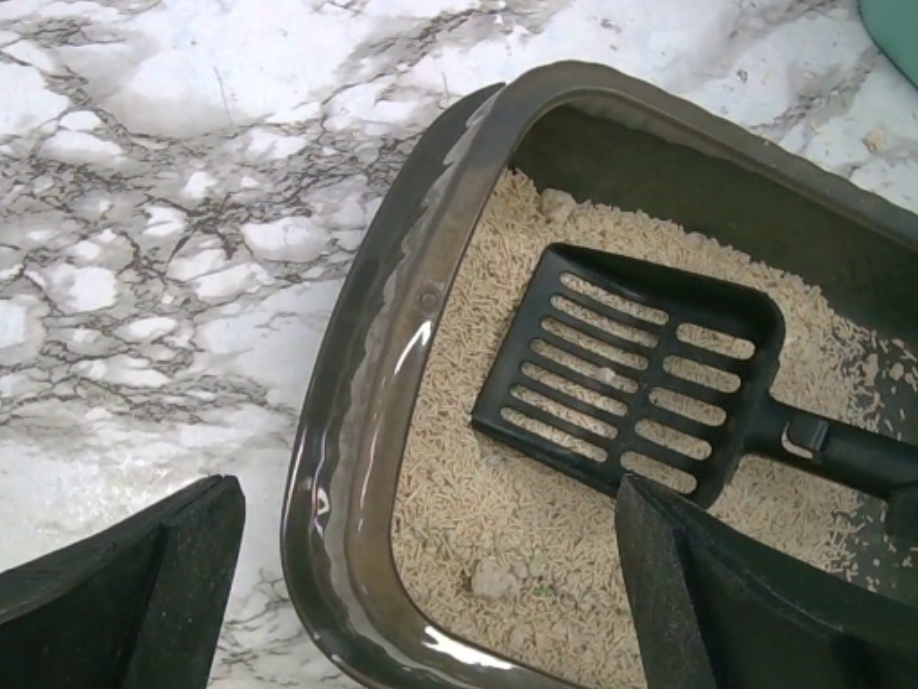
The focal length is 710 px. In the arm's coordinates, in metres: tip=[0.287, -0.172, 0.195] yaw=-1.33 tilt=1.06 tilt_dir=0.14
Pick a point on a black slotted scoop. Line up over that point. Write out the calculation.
Black slotted scoop: at (633, 388)
Where the gripper would land: (399, 505)
Error right in the image ≈ 0.115 m
Error up in the image ≈ 0.056 m
Image right, in the arm's axes = (cos(yaw), sin(yaw)) = (cos(-1.33), sin(-1.33)) = (0.238, -0.971)
Image up, in the arm's axes = (-sin(yaw), cos(yaw)) = (0.971, 0.238)
Move = error right × image right + error up × image up = 0.115 × (0.238, -0.971) + 0.056 × (0.971, 0.238) = (0.082, -0.098) m
New position = tip + move = (0.287, -0.172) + (0.082, -0.098) = (0.369, -0.270) m
Length of the move = √(0.082² + (-0.098)²) = 0.128 m
Lined up before the move (within 0.02 m)? 0.128 ≥ 0.02, so no
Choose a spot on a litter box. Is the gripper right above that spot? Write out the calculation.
Litter box: at (350, 413)
Where the gripper would land: (399, 505)
Error right in the image ≈ -0.015 m
Error up in the image ≈ 0.030 m
Image right, in the arm's axes = (cos(yaw), sin(yaw)) = (cos(-1.33), sin(-1.33)) = (0.238, -0.971)
Image up, in the arm's axes = (-sin(yaw), cos(yaw)) = (0.971, 0.238)
Move = error right × image right + error up × image up = -0.015 × (0.238, -0.971) + 0.030 × (0.971, 0.238) = (0.026, 0.022) m
New position = tip + move = (0.287, -0.172) + (0.026, 0.022) = (0.313, -0.150) m
Length of the move = √(0.026² + 0.022²) = 0.034 m
Lined up (within 0.02 m)? 0.034 ≥ 0.02, so no
